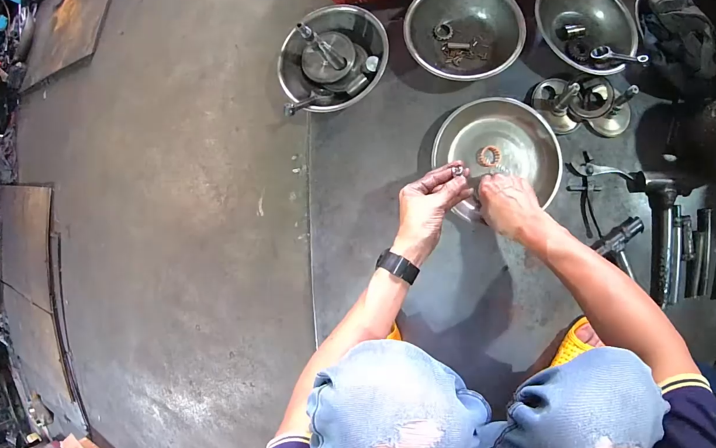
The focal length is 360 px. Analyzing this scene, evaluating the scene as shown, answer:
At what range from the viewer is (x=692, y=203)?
451 mm

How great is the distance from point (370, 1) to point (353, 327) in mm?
570

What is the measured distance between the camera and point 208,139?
2.225ft

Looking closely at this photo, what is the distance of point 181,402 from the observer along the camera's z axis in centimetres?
73.3

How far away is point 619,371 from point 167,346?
2.791 feet

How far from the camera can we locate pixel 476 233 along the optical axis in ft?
1.820

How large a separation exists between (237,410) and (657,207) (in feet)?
3.056

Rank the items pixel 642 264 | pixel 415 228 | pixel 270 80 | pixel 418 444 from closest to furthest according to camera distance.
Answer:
pixel 418 444, pixel 415 228, pixel 642 264, pixel 270 80

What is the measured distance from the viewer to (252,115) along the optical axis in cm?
65.1

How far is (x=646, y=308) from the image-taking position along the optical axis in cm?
26.4

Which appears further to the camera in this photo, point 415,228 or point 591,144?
point 591,144

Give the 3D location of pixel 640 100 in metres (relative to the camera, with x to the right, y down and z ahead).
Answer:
(0.518, -0.220, 0.480)

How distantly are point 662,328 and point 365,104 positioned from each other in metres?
0.547

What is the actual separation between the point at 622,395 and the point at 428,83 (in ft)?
1.762

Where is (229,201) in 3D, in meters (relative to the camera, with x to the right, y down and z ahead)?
(-0.252, -0.041, 0.671)

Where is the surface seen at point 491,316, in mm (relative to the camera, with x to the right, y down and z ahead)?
(221, 159, 561)

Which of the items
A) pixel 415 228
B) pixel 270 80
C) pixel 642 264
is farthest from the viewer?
pixel 270 80

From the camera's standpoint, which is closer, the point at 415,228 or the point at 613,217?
the point at 415,228

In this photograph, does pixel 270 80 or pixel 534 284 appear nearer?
pixel 534 284

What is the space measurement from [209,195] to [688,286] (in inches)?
37.81

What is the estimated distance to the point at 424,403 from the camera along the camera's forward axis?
0.651 feet

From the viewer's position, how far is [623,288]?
0.966 feet

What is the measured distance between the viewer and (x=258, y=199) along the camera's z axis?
656mm
